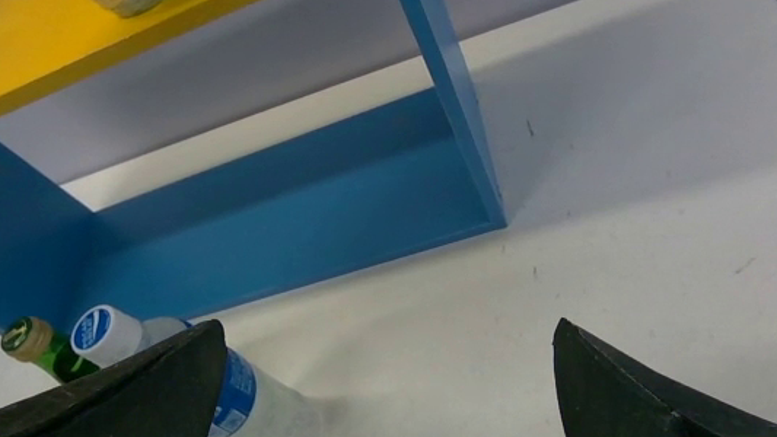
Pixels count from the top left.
Q: What's the left-right separation from the fingertips to the dark green bottle near (31,341)? Measure in mm.
A: left by 233 mm
Q: Is the yellow board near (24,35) less than 800 mm away from the gripper tips or not?
A: yes
Q: The plastic bottle near (267,423) is on the left or the right of the end effector?
A: left
Q: How far to go forward till I'm level with the dark green bottle near (31,341)? Measure in mm.
A: 110 mm
